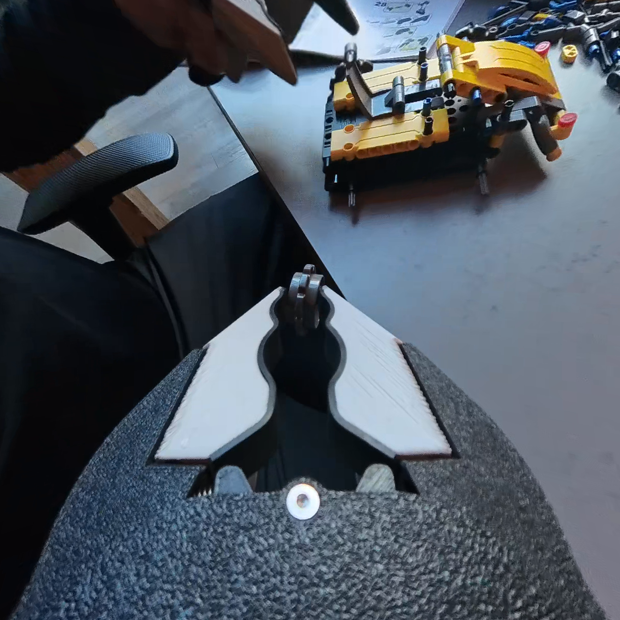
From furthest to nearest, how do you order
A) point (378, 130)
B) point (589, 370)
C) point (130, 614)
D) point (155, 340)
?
point (155, 340) → point (378, 130) → point (589, 370) → point (130, 614)

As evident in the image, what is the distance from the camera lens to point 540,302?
0.15 m

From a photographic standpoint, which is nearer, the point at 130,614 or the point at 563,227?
the point at 130,614

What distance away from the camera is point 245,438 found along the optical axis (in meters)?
0.07

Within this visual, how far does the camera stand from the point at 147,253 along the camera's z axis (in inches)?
14.50

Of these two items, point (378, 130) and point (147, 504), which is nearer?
point (147, 504)

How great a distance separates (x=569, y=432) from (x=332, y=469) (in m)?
0.15

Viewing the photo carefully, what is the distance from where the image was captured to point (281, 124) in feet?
0.92

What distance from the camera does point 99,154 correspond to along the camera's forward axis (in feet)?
1.31

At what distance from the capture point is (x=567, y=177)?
178mm

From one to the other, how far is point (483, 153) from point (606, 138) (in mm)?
72

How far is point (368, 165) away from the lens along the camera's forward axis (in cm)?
20.0

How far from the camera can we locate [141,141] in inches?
15.40

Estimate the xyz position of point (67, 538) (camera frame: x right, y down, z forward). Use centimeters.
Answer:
(-4.3, 4.0, 4.8)

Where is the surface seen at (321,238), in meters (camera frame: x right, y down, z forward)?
(0.008, -0.050, 0.204)

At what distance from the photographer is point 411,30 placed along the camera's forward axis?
0.29 meters

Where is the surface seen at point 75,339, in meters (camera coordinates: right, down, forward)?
(-0.174, 0.023, 0.207)

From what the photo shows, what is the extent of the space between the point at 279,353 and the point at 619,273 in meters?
0.17

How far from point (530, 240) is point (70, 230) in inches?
77.09

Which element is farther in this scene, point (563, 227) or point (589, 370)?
point (563, 227)

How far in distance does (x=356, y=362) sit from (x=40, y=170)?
1.03 m

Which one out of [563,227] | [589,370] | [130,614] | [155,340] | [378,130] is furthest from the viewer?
[155,340]

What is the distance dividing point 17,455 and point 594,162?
1.258 feet
